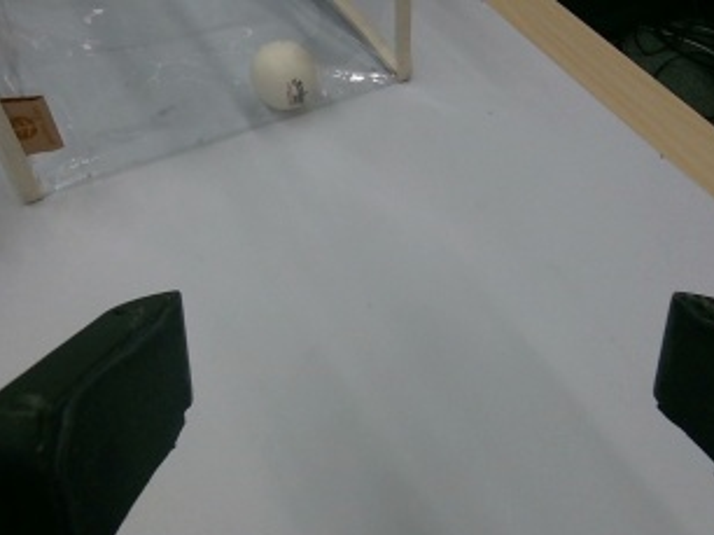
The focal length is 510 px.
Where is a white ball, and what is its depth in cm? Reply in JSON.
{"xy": [283, 68], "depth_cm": 30.4}
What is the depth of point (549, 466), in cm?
22.2
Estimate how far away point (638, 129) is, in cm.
38.0
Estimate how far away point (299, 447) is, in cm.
21.6
